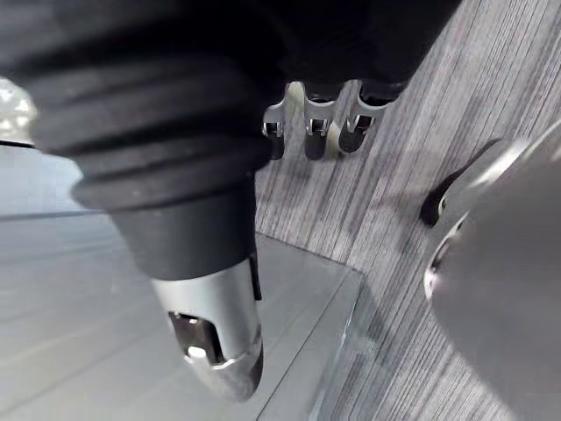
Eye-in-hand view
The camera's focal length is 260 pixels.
> camera to the point at (472,81) distance pls
Roughly 49.7 centimetres from the viewpoint.
> camera to the point at (409,203) distance pls
Roughly 55.5 centimetres from the viewpoint.
> camera to the point at (233,344) distance pls
Roughly 7.0 centimetres from the viewpoint.
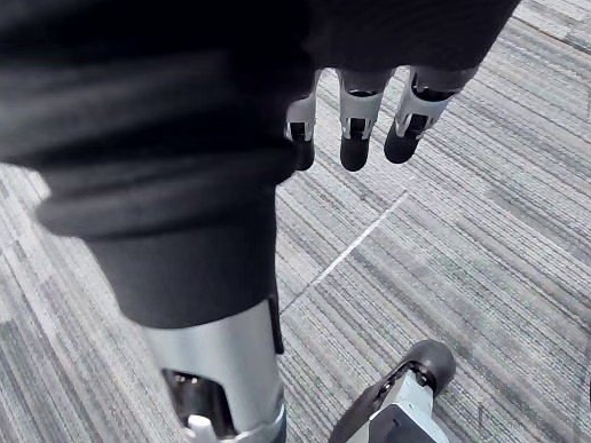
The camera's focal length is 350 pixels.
> camera to the point at (8,254) distance pls
Roughly 77.3 centimetres from the viewpoint.
> camera to the point at (546,58) distance pls
Roughly 56.5 centimetres from the viewpoint.
> camera to the point at (558,186) distance pls
Roughly 49.6 centimetres from the viewpoint.
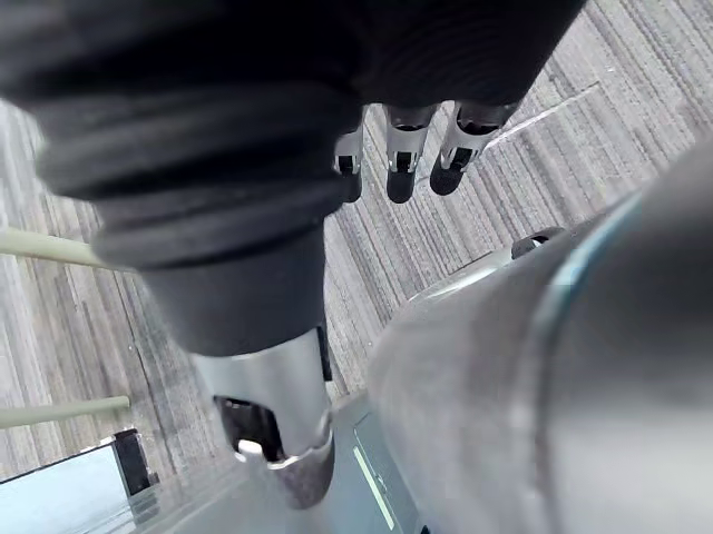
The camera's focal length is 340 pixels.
> camera to the point at (633,350) distance pls
Roughly 6.7 centimetres from the viewpoint.
> camera to the point at (572,263) distance pls
Roughly 9.4 centimetres from the viewpoint.
> camera to the point at (232,381) distance pls
Roughly 6.3 centimetres from the viewpoint.
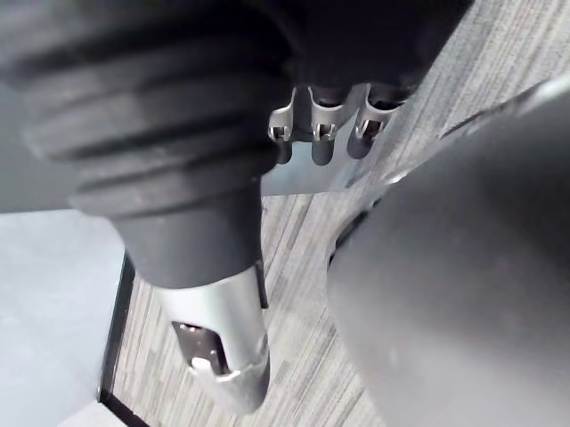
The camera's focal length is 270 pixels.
> camera to the point at (441,327) distance pls
Roughly 10.5 centimetres from the viewpoint.
> camera to the point at (453,196) distance pls
Roughly 11.6 centimetres from the viewpoint.
> camera to the point at (528,230) distance pls
Roughly 8.7 centimetres from the viewpoint.
